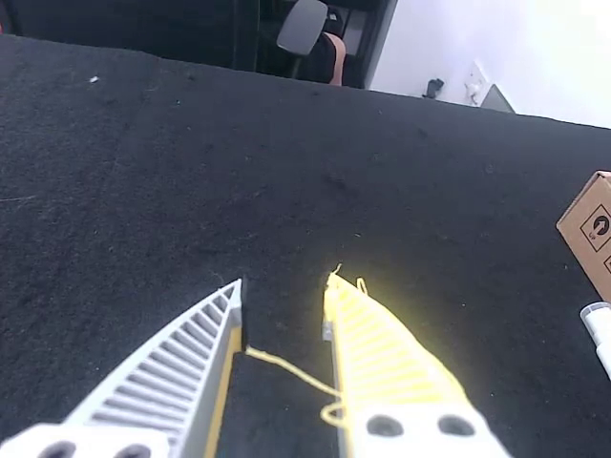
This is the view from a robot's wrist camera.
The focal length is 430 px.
Query: Looking at this photo, is the point at (448, 418) or the point at (464, 315) farther from where the picture was taken?
1: the point at (464, 315)
2: the point at (448, 418)
Result: 1
Query: distance from camera to the point at (386, 75)?
1: 3290 mm
2: 1842 mm
3: 5876 mm
4: 1031 mm
Result: 2
Query: how about the point at (470, 246), is it farther than 100 mm from the camera
1: Yes
2: No
Result: 1
Query: What is the distance between the point at (448, 418) and the point at (464, 315), measured point to point?
1: 195 mm
2: 396 mm
3: 803 mm
4: 96 mm
Result: 1
Query: Which of the two, the point at (224, 144) or the point at (475, 140), is further from the camera?
1: the point at (475, 140)
2: the point at (224, 144)
Result: 1
Query: I want to know how far the point at (427, 90) is from the camera.
1: 1835 mm
2: 2652 mm
Result: 1
